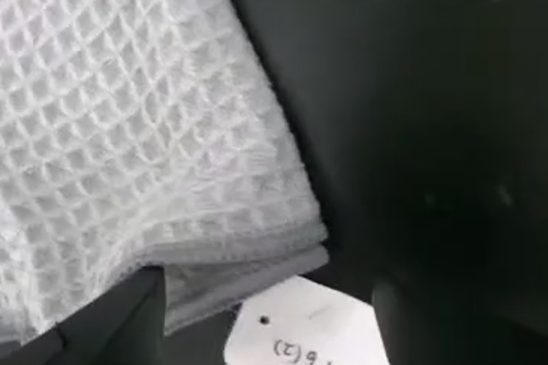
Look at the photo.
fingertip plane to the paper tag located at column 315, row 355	0.7 inches.
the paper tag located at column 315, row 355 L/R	Right.
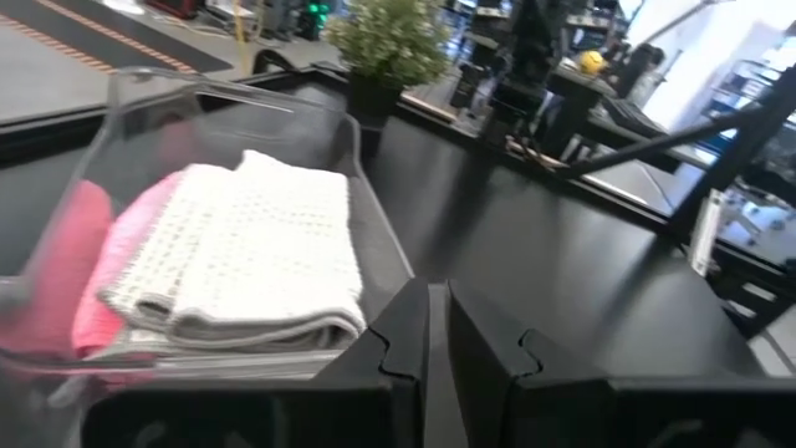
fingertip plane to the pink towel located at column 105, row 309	2.5 inches.
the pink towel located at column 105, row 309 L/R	Left.
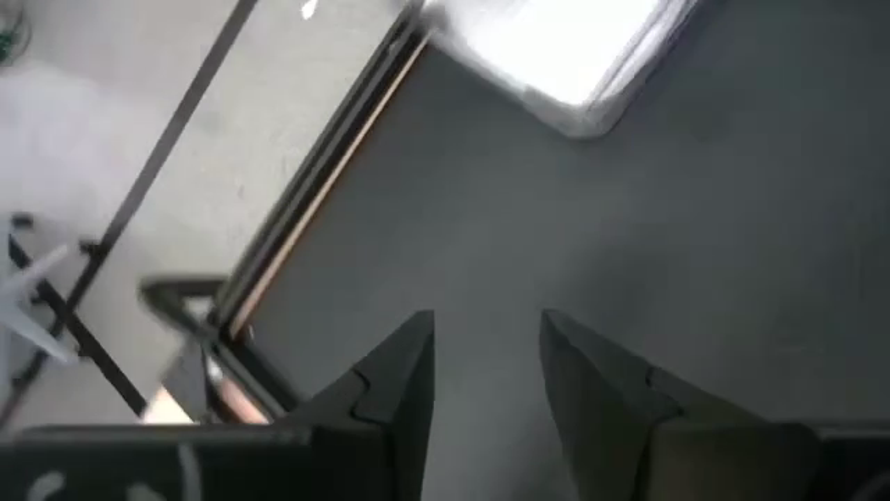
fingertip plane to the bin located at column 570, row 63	10.0 inches.
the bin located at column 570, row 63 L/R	Right.
